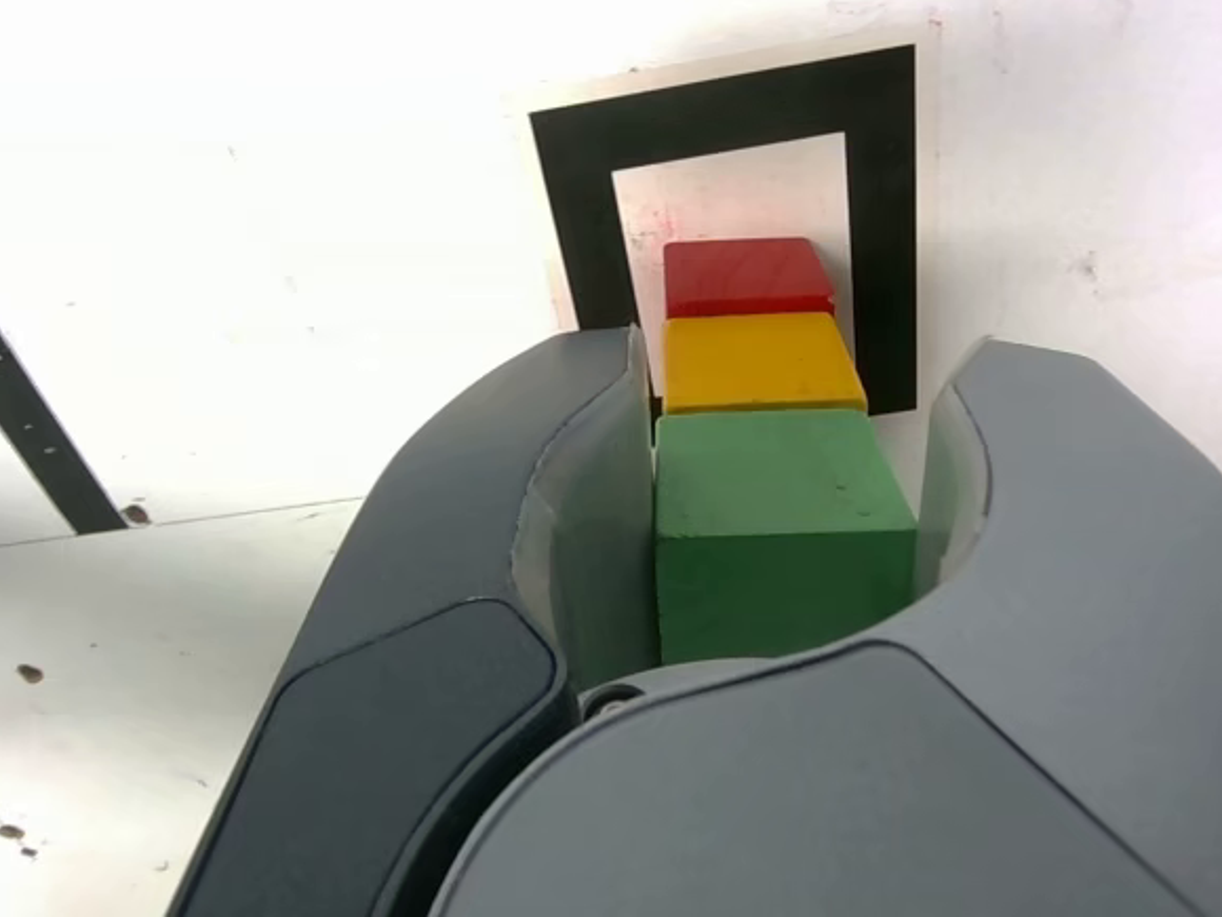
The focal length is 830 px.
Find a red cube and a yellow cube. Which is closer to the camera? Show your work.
Red cube: at (746, 277), depth ≈ 20.6 cm
Yellow cube: at (759, 365), depth ≈ 17.0 cm
Compare the depths: 17.0 < 20.6
Closer: yellow cube
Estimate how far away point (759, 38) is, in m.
0.201
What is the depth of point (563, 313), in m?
0.239
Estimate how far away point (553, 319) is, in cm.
24.0
